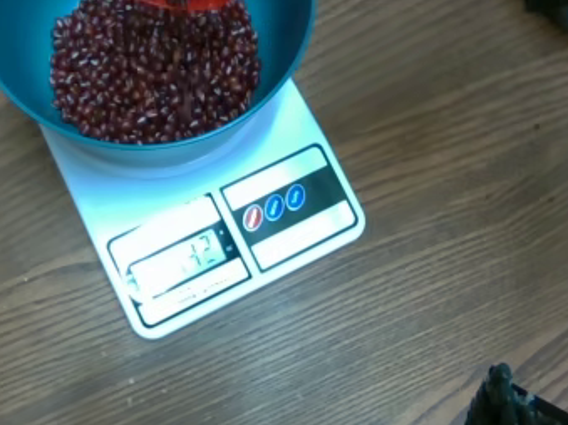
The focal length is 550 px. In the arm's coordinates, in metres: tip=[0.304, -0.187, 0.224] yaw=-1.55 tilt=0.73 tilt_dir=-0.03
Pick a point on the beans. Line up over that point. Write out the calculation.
Beans: at (151, 69)
Going straight down, the gripper lands at: (199, 375)
Error right in the image ≈ -0.032 m
Error up in the image ≈ 0.164 m
Image right, in the arm's axes = (cos(yaw), sin(yaw)) = (cos(-1.55), sin(-1.55)) = (0.021, -1.000)
Image up, in the arm's axes = (-sin(yaw), cos(yaw)) = (1.000, 0.021)
Move = error right × image right + error up × image up = -0.032 × (0.021, -1.000) + 0.164 × (1.000, 0.021) = (0.163, 0.035) m
New position = tip + move = (0.304, -0.187) + (0.163, 0.035) = (0.467, -0.152) m
Distance to move = √(0.163² + 0.035²) = 0.167 m
Already lined up (within 0.02 m)? 0.167 ≥ 0.02, so no
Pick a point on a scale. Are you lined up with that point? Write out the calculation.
Scale: at (235, 228)
Going straight down, the gripper lands at: (199, 375)
Error right in the image ≈ 0.019 m
Error up in the image ≈ 0.084 m
Image right, in the arm's axes = (cos(yaw), sin(yaw)) = (cos(-1.55), sin(-1.55)) = (0.021, -1.000)
Image up, in the arm's axes = (-sin(yaw), cos(yaw)) = (1.000, 0.021)
Move = error right × image right + error up × image up = 0.019 × (0.021, -1.000) + 0.084 × (1.000, 0.021) = (0.084, -0.017) m
New position = tip + move = (0.304, -0.187) + (0.084, -0.017) = (0.388, -0.204) m
Distance to move = √(0.084² + (-0.017)²) = 0.086 m
Lined up (within 0.02 m)? 0.086 ≥ 0.02, so no
